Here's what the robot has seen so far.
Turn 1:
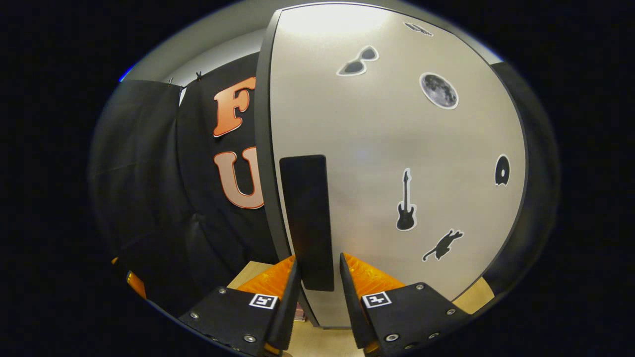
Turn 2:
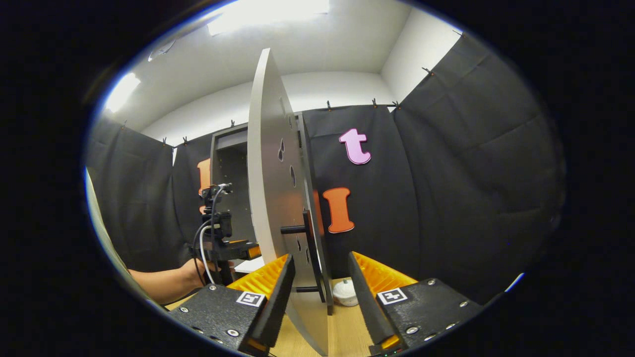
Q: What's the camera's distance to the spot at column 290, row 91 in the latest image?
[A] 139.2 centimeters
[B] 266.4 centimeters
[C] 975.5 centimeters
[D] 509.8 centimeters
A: [A] 139.2 centimeters
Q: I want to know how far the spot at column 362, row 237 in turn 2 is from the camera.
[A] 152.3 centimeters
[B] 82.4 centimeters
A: [B] 82.4 centimeters
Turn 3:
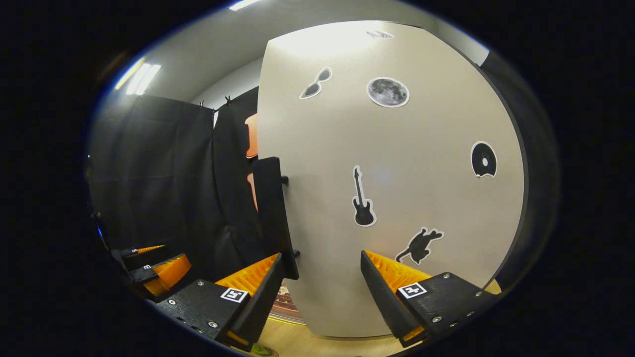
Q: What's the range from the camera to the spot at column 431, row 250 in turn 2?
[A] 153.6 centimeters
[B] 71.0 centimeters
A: [B] 71.0 centimeters
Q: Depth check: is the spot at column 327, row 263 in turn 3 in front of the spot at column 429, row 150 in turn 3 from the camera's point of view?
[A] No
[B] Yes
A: [A] No
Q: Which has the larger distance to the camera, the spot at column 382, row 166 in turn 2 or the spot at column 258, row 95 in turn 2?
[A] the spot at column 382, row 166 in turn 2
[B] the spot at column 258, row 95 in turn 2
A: [A] the spot at column 382, row 166 in turn 2
